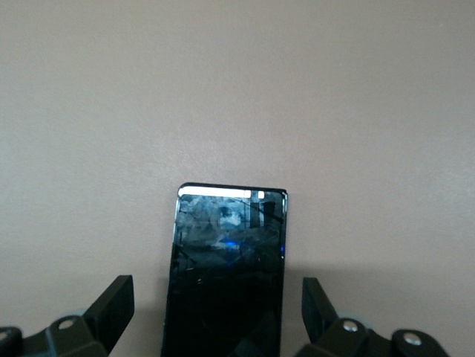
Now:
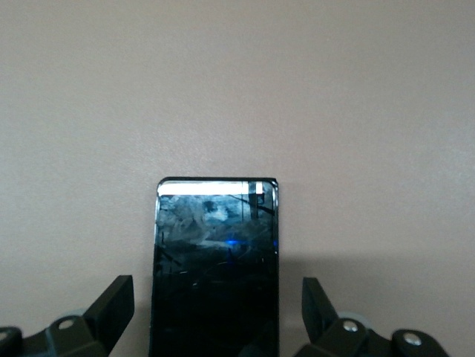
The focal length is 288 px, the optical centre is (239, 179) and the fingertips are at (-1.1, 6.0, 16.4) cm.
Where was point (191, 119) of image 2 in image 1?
[211, 130]
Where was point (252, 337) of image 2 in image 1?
[249, 330]
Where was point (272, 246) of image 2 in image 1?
[279, 251]
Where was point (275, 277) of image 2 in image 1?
[280, 280]
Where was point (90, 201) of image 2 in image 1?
[115, 199]
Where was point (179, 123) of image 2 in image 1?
[200, 133]
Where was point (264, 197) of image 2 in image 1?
[275, 206]
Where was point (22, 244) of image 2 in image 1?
[51, 235]
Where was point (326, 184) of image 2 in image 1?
[332, 197]
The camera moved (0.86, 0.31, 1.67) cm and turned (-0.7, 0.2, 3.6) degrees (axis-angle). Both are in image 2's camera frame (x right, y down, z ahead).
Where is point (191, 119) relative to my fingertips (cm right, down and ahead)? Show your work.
Match in image 1: (211, 130)
Lens distortion: small
With the camera's turn undone = (211, 130) rotated by (0.7, -0.2, -3.6) degrees = (207, 128)
Shift in x = 207 - 191 = 16 px
Pixels from centre = 207 - 239 = -32 px
Depth = (focal length * move right - pixels from centre * move ahead) / shift = (288 * 0.86 - (-32) * 1.67) / 16 = (247.68 - (-53.44)) / 16 = 301.12 / 16 = 18.8 cm
Right of the camera = (x - centre x) * depth / focal length = (191 - 239) * 18.8 / 288 = -3.1 cm
Down from the camera = (y - centre y) * depth / focal length = (119 - 179) * 18.8 / 288 = -3.9 cm
Offset = (right, down, depth) - fingertips = (-3.1, -3.9, 18.8) - (-1.1, 6.0, 16.4) = (-2.0, -9.9, 2.4) cm
Would closing now pinch that exact spot? no
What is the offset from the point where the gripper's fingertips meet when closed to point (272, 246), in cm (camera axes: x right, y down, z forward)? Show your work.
Match in image 1: (279, 251)
Lens distortion: small, but there's too little parallax to triangulate reliably
Estimated depth: about 16.2 cm
Right of the camera = (x - centre x) * depth / focal length = (272 - 239) * 16.2 / 288 = 1.9 cm
Down from the camera = (y - centre y) * depth / focal length = (246 - 179) * 16.2 / 288 = 3.8 cm
Offset = (right, down, depth) - fingertips = (1.9, 3.8, 16.2) - (-1.1, 6.0, 16.4) = (3.0, -2.2, -0.2) cm
Would closing now pinch that exact spot? no
